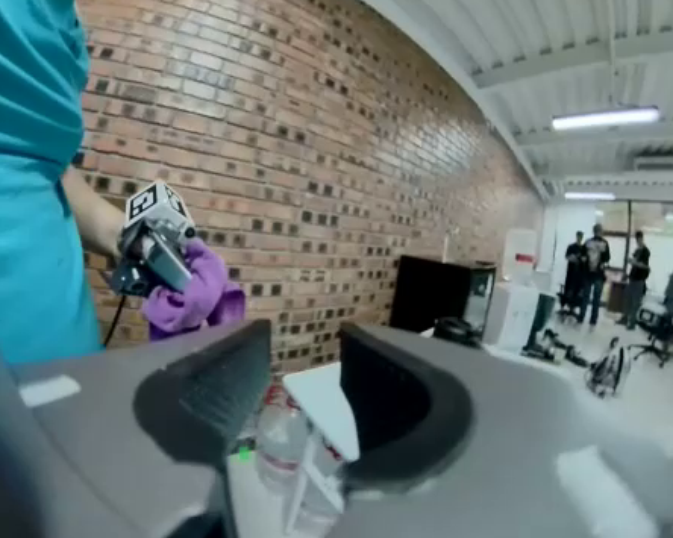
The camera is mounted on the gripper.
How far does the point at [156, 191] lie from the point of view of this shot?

23.4 centimetres

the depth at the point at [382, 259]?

120.6 centimetres

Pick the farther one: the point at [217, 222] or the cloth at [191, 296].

the point at [217, 222]

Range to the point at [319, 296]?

101.6 centimetres

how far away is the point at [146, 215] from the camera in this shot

21.8 centimetres

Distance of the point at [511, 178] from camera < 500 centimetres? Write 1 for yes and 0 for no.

1

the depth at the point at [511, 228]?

269.9 centimetres

